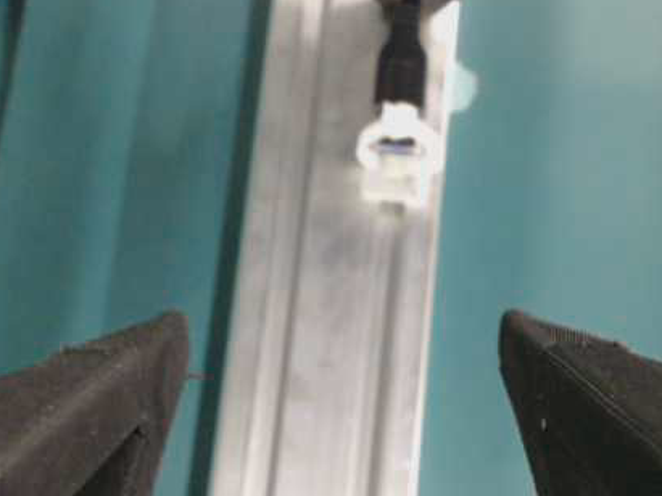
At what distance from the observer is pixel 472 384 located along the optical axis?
0.33m

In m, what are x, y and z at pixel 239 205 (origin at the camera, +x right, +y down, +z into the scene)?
(-0.030, -0.014, 0.343)

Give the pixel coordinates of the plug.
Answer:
(398,57)

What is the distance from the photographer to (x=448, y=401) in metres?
0.33

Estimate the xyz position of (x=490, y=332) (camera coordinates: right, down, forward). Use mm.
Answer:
(52, 28, 334)

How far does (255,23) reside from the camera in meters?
0.36

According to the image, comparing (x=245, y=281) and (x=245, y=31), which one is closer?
(x=245, y=281)

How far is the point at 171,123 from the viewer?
0.35 metres

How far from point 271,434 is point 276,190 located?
0.07m

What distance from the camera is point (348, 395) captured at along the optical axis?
304 mm

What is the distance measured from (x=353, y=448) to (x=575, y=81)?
153mm

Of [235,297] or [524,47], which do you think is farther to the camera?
[524,47]

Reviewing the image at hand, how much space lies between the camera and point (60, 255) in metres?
0.34

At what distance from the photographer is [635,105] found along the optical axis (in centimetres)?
35.5

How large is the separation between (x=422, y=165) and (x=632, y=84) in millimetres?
99

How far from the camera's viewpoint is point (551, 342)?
0.439 feet

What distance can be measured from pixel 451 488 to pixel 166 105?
15.9cm
